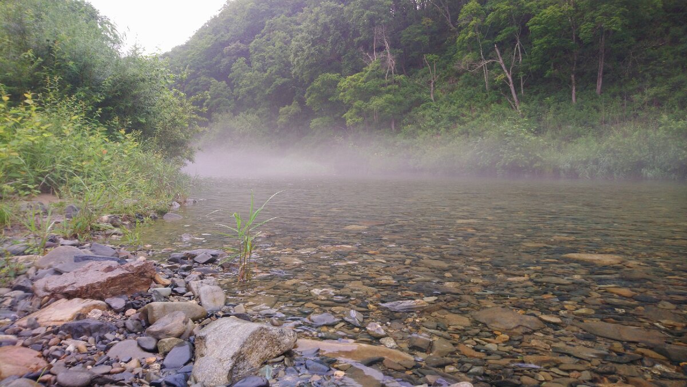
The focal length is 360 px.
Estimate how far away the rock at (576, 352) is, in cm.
217.8
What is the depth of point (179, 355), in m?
2.13
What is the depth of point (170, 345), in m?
2.23
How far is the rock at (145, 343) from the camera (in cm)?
222.3
